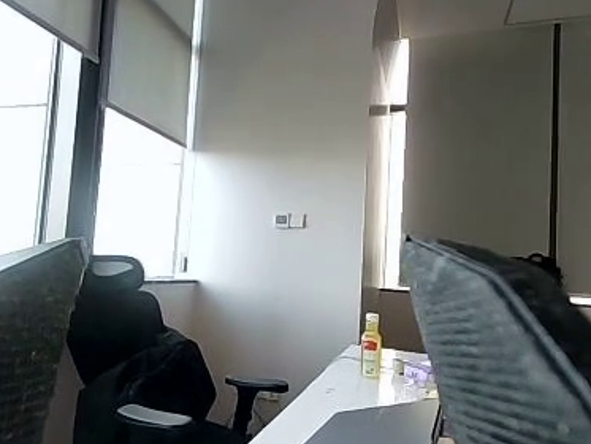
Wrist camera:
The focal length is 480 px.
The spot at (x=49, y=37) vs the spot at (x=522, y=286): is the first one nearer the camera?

no

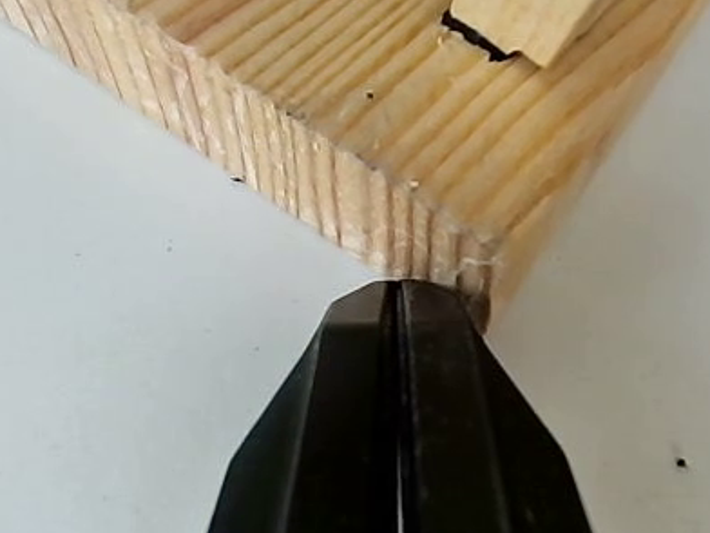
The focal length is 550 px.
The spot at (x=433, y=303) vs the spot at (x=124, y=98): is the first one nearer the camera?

yes

